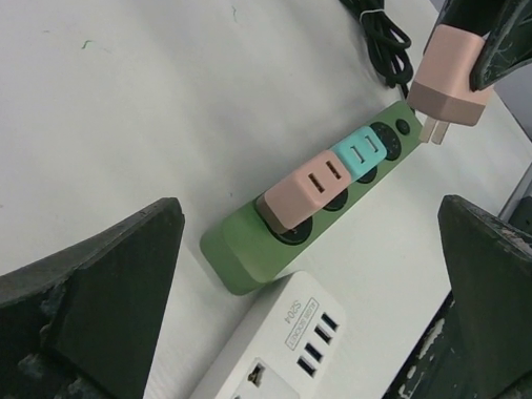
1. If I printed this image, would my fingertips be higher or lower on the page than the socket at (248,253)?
higher
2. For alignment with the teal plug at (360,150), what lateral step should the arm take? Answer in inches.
1.2 in right
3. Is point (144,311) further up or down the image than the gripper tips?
down
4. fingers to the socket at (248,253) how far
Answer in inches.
5.0 in
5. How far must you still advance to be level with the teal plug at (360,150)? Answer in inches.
4.0 in
